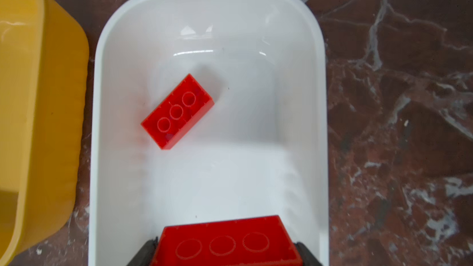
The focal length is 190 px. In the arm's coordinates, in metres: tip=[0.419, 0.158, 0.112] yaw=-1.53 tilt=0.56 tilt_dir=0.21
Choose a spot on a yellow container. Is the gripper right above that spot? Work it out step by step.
Yellow container: pixel (22, 44)
Going straight down, the gripper lands at: (219, 250)
Gap right in the picture ≈ -0.231 m
Gap up in the picture ≈ 0.163 m
Picture right, in the arm's axes = (cos(yaw), sin(yaw)) = (cos(-1.53), sin(-1.53)) = (0.041, -0.999)
Picture up, in the arm's axes = (-sin(yaw), cos(yaw)) = (0.999, 0.041)
Move = gap right * picture right + gap up * picture up = -0.231 * (0.041, -0.999) + 0.163 * (0.999, 0.041) = (0.153, 0.237) m
Target = tip + move = (0.419, 0.158) + (0.153, 0.237) = (0.572, 0.395) m
Length of the move = sqrt(0.153^2 + 0.237^2) = 0.282 m
Lined up (within 0.02 m)? 0.282 >= 0.02, so no
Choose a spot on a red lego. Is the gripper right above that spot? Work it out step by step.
Red lego: pixel (188, 102)
Going straight down, the gripper lands at: (219, 250)
Gap right in the picture ≈ -0.036 m
Gap up in the picture ≈ 0.090 m
Picture right, in the arm's axes = (cos(yaw), sin(yaw)) = (cos(-1.53), sin(-1.53)) = (0.041, -0.999)
Picture up, in the arm's axes = (-sin(yaw), cos(yaw)) = (0.999, 0.041)
Move = gap right * picture right + gap up * picture up = -0.036 * (0.041, -0.999) + 0.090 * (0.999, 0.041) = (0.088, 0.040) m
Target = tip + move = (0.419, 0.158) + (0.088, 0.040) = (0.507, 0.198) m
Length of the move = sqrt(0.088^2 + 0.040^2) = 0.097 m
Lined up (within 0.02 m)? 0.097 >= 0.02, so no
